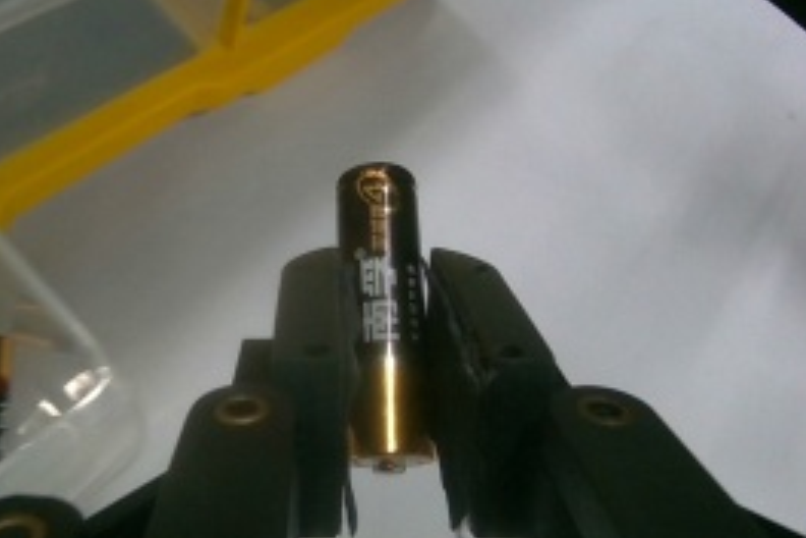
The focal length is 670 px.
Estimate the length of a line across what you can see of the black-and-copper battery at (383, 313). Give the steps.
Actual span ≈ 4.4 cm
Endpoints: (375, 163), (392, 471)
Span in the image = √((392 - 375)² + (471 - 163)²) = 308 px
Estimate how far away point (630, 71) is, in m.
0.347
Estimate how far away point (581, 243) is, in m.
0.287
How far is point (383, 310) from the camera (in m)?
0.090
